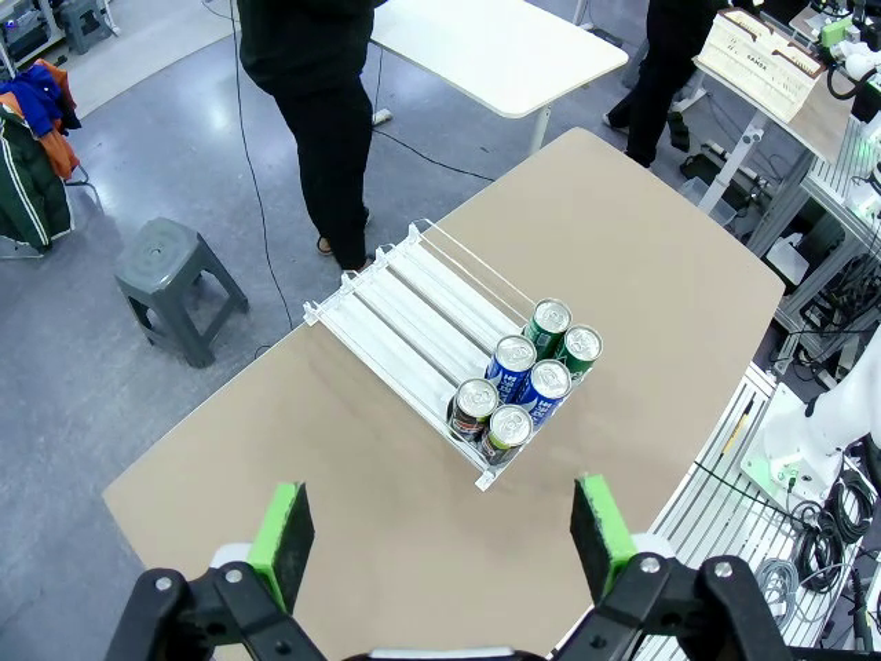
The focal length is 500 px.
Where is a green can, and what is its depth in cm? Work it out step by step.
Location: (552, 317)
Edges: (530, 320), (560, 336)
Size in the image = √((560 - 530)² + (336 - 320)²) = 34 px
Physical size ≈ 4.4 cm
Depth = focal length × physical size / size in the image = 500 × 4.4 / 34 = 64.7 cm
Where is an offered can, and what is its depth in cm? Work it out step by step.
Location: (512, 361)
Edges: (493, 358), (525, 376)
Size in the image = √((525 - 493)² + (376 - 358)²) = 37 px
Physical size ≈ 4.6 cm
Depth = focal length × physical size / size in the image = 500 × 4.6 / 37 = 62.2 cm
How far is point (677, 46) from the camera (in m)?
1.579
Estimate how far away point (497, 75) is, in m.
1.131
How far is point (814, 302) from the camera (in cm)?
171.3
